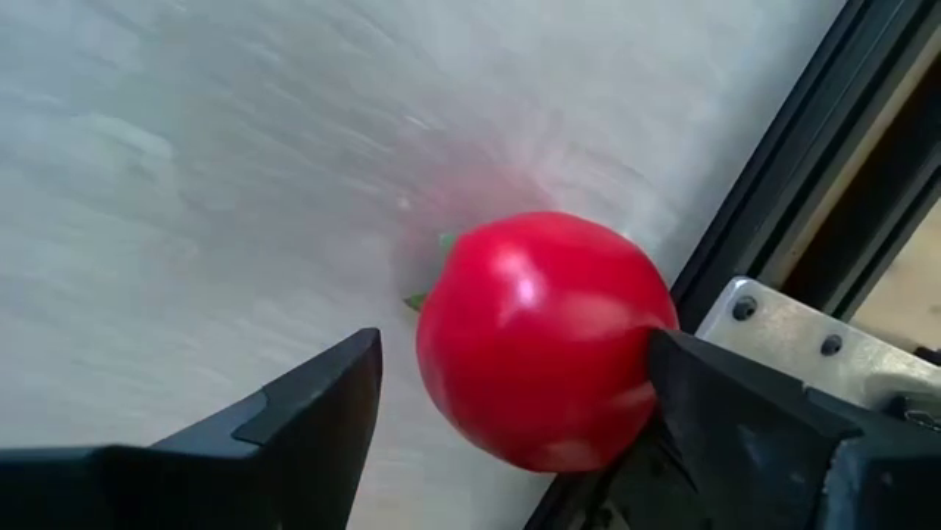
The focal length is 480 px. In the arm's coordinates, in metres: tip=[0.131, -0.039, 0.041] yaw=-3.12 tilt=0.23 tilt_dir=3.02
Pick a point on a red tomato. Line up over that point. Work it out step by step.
Red tomato: pixel (543, 339)
Spot straight below the gripper: (523, 347)
Error right in the picture ≈ 0.004 m
Error up in the picture ≈ 0.002 m
Picture right, in the arm's axes = (cos(yaw), sin(yaw)) = (cos(-3.12), sin(-3.12)) = (-1.000, -0.022)
Picture up, in the arm's axes = (-sin(yaw), cos(yaw)) = (0.022, -1.000)
Move = error right × picture right + error up × picture up = 0.004 × (-1.000, -0.022) + 0.002 × (0.022, -1.000) = (-0.004, -0.002) m
New position = tip + move = (0.131, -0.039) + (-0.004, -0.002) = (0.127, -0.041) m
Length of the move = √((-0.004)² + (-0.002)²) = 0.004 m
Lined up before moving (within 0.02 m)? 0.004 < 0.02, so yes
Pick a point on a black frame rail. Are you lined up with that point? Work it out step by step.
Black frame rail: pixel (824, 162)
Spot straight below the gripper: (523, 347)
Error right in the picture ≈ 0.126 m
Error up in the picture ≈ 0.028 m
Picture right, in the arm's axes = (cos(yaw), sin(yaw)) = (cos(-3.12), sin(-3.12)) = (-1.000, -0.022)
Picture up, in the arm's axes = (-sin(yaw), cos(yaw)) = (0.022, -1.000)
Move = error right × picture right + error up × picture up = 0.126 × (-1.000, -0.022) + 0.028 × (0.022, -1.000) = (-0.125, -0.031) m
New position = tip + move = (0.131, -0.039) + (-0.125, -0.031) = (0.006, -0.070) m
Length of the move = √((-0.125)² + (-0.031)²) = 0.129 m
Lined up (within 0.02 m)? 0.129 ≥ 0.02, so no
